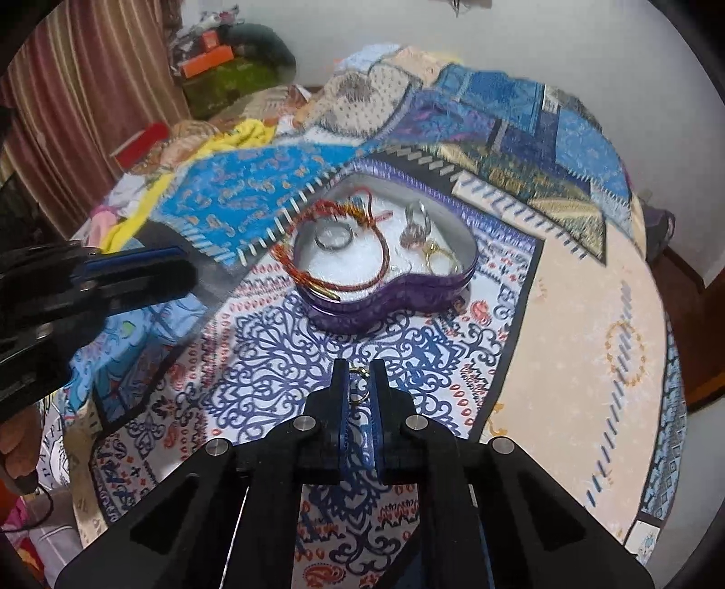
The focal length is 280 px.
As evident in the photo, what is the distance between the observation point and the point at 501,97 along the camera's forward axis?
1.487 feet

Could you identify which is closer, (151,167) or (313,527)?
(313,527)

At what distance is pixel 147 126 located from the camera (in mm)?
1134

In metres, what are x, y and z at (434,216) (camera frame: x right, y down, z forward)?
(0.050, -0.051, 0.163)

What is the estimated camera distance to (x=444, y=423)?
115 millimetres

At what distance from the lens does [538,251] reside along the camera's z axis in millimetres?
176

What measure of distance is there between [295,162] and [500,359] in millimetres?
250

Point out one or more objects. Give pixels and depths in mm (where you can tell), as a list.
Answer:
- purple heart-shaped tin [422, 299]: 146 mm
- gold ring [357, 371]
- silver ring [334, 237]
- red cord bracelet [317, 277]

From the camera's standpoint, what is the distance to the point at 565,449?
0.107 meters

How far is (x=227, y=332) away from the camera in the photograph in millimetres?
161

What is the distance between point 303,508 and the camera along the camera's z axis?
0.320 ft

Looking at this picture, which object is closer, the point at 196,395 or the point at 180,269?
the point at 180,269

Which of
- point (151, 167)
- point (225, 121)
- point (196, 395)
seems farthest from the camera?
point (225, 121)

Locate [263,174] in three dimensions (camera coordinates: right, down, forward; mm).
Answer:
(-88, -123, 247)

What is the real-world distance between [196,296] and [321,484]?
15.1 centimetres

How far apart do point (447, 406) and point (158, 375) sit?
6.73 inches

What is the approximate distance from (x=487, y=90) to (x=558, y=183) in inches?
17.85

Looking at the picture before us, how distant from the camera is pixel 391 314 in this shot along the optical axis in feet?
0.513
